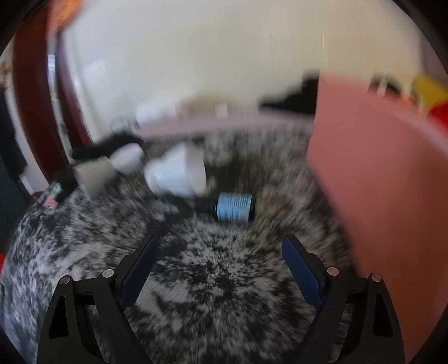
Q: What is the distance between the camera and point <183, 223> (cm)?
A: Approximately 18.0cm
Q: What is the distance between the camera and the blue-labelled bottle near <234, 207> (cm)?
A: Approximately 16.3cm
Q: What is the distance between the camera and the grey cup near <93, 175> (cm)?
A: Approximately 21.7cm
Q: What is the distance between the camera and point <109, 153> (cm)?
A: Approximately 30.9cm
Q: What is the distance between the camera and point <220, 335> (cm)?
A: Approximately 9.2cm
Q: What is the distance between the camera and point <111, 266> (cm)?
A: Approximately 14.3cm
